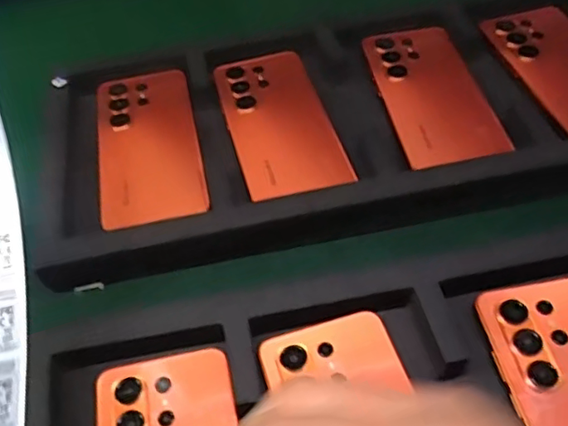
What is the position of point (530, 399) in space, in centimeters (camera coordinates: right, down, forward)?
(13.5, 10.3, 31.8)

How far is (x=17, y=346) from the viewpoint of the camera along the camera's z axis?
0.724 ft

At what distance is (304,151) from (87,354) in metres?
0.21

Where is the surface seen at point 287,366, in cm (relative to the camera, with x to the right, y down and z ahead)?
(0.2, 8.9, 33.0)

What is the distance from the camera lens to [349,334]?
344 millimetres

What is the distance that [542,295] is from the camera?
355mm

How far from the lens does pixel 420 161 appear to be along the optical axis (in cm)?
42.1

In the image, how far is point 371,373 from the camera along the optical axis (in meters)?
0.33

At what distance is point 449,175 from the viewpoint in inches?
15.84

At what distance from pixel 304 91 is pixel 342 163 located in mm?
92

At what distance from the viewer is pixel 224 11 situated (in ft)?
7.12

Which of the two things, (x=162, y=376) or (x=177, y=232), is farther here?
(x=177, y=232)

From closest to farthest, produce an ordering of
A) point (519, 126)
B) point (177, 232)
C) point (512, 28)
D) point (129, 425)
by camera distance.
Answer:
point (129, 425) < point (177, 232) < point (519, 126) < point (512, 28)

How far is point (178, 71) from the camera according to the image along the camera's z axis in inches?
19.67

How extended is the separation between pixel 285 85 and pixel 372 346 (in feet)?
0.80

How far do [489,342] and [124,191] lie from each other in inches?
10.54

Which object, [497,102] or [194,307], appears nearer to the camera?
[194,307]

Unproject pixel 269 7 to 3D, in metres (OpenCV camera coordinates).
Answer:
(-0.052, -0.726, 2.091)

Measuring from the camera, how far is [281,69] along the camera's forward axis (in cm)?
49.9

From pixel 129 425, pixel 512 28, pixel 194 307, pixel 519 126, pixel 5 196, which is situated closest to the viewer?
pixel 5 196

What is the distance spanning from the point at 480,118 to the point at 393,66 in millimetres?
87

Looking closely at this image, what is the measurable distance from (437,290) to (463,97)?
0.19 meters

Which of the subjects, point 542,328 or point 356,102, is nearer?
point 542,328
